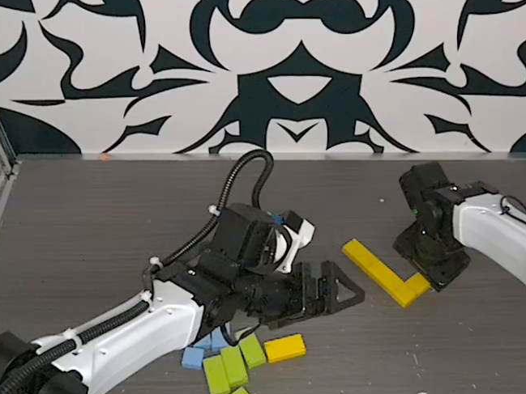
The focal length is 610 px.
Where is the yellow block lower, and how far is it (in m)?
(277, 350), 0.957 m
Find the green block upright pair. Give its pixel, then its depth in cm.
(224, 372), 93.1 cm
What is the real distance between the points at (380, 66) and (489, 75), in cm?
20.7
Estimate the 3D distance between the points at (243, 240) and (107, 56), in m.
0.579
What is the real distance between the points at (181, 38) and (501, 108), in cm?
62.2
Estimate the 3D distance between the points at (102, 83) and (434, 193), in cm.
66.7
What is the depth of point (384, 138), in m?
1.249
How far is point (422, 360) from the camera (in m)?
0.959
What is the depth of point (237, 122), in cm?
121.1
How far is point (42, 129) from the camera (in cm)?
120.9
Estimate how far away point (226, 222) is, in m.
0.693
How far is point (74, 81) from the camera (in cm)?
113.2
